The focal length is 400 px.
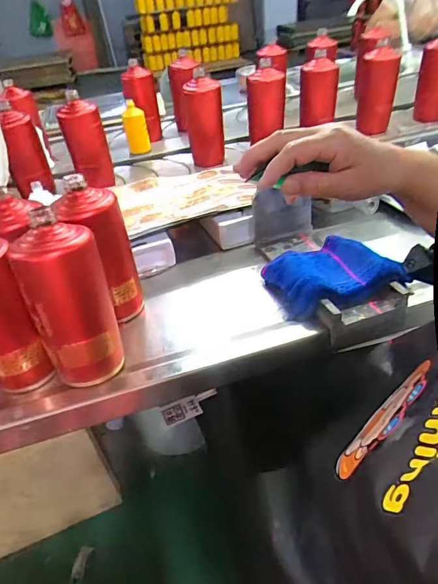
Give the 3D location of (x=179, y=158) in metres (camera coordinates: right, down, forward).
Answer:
(-0.098, -0.332, 1.003)

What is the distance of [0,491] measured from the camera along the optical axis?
0.88 m

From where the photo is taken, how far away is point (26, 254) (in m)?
0.38

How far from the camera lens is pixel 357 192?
1.163 feet

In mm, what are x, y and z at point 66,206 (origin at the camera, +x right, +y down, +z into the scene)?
(-176, -98, 466)

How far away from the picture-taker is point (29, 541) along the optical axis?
965 millimetres

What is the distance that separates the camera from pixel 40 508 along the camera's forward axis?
934mm

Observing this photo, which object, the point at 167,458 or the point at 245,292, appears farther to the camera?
the point at 167,458

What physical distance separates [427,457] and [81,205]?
1.360ft

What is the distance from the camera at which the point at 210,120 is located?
1.36m

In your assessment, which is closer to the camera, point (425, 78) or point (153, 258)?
point (153, 258)

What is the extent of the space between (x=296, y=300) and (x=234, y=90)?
47.14 inches

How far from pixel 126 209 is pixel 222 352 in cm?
36.4

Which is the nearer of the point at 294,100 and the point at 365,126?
the point at 365,126

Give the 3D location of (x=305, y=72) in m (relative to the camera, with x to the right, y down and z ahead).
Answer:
(0.193, -0.492, 0.904)

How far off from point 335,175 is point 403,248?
0.40 meters

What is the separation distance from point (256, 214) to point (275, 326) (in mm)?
214

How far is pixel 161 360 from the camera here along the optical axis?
1.601ft

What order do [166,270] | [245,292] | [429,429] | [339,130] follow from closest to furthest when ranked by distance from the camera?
[429,429] → [339,130] → [245,292] → [166,270]

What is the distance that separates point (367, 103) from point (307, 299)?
722mm

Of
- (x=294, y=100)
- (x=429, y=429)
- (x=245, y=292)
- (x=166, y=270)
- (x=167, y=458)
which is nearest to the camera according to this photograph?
(x=429, y=429)

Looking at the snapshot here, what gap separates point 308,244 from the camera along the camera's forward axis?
2.140 feet

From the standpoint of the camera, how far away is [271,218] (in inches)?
25.77
